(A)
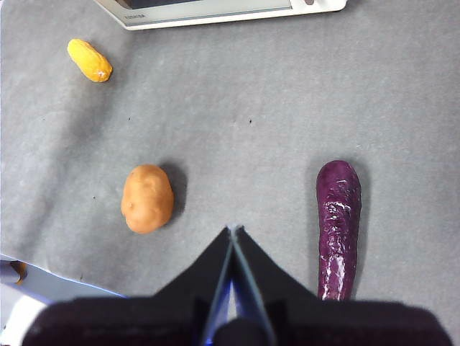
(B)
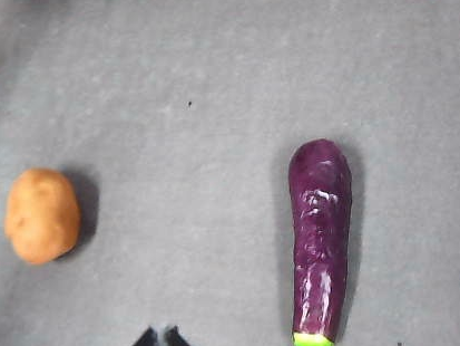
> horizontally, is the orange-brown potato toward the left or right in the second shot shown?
Left
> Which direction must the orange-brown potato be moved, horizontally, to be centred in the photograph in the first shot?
Right
